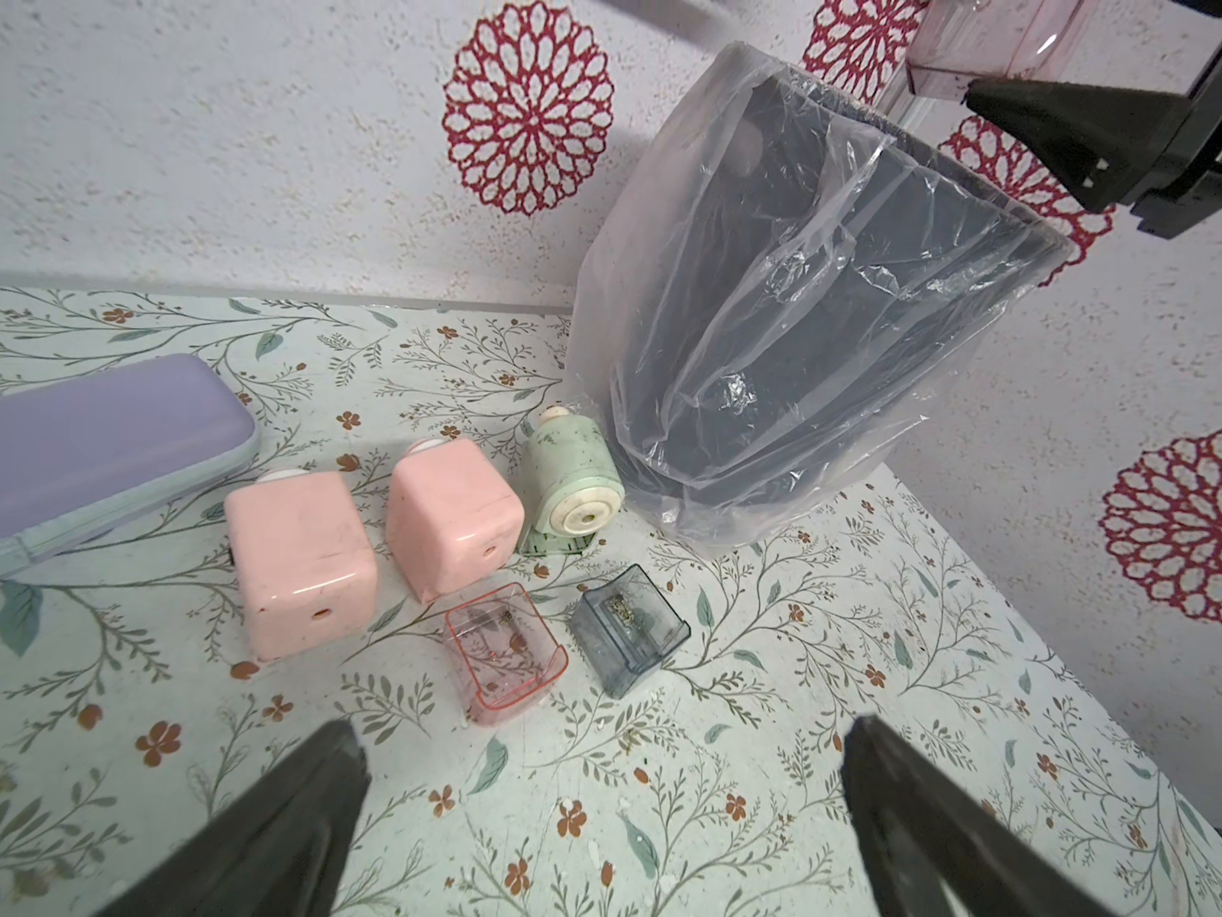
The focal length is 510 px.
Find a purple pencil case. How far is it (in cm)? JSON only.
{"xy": [58, 460], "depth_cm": 24.8}
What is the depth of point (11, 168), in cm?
34.6
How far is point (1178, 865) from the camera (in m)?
0.397
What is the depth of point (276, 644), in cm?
23.1
